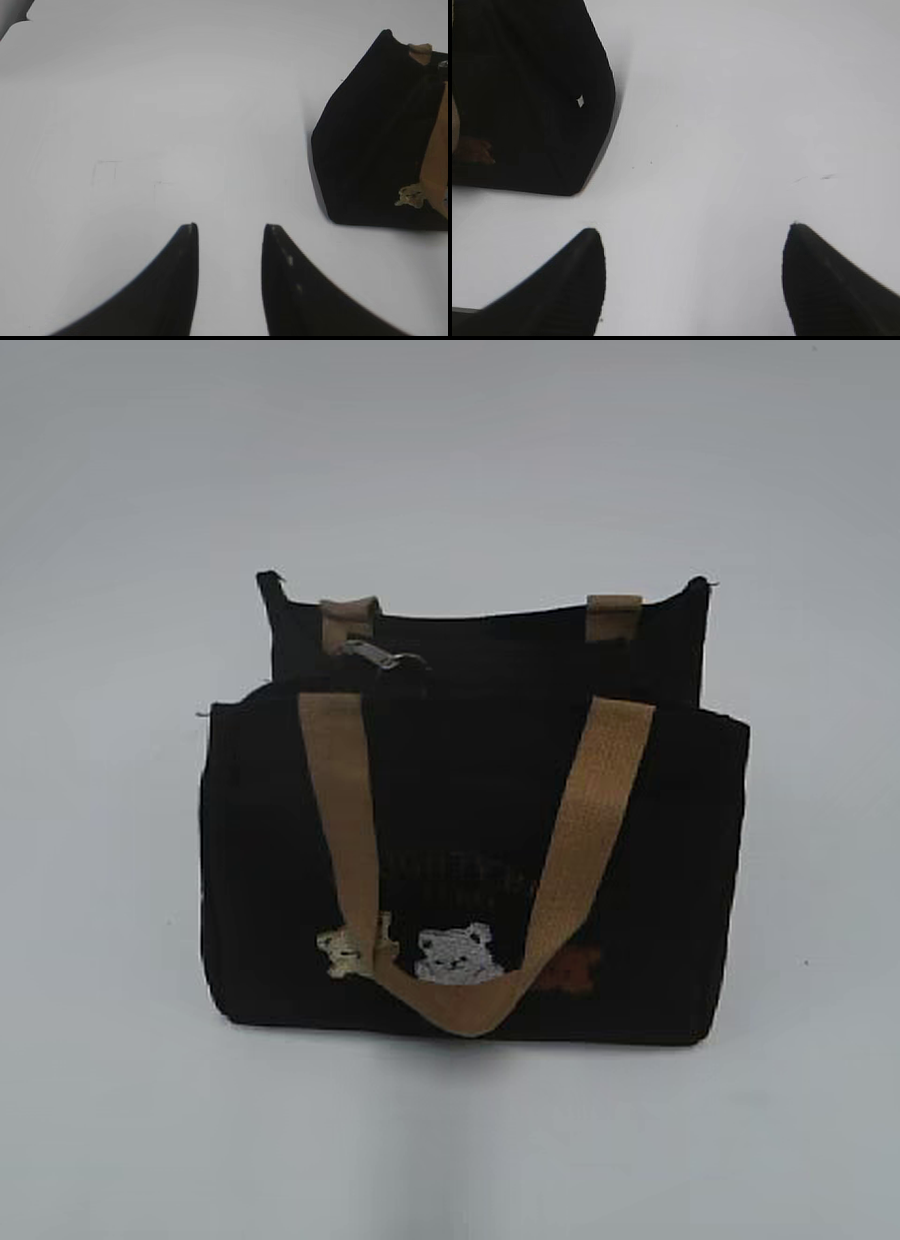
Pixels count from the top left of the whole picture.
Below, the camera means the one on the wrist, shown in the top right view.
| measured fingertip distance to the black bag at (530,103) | 241 mm |
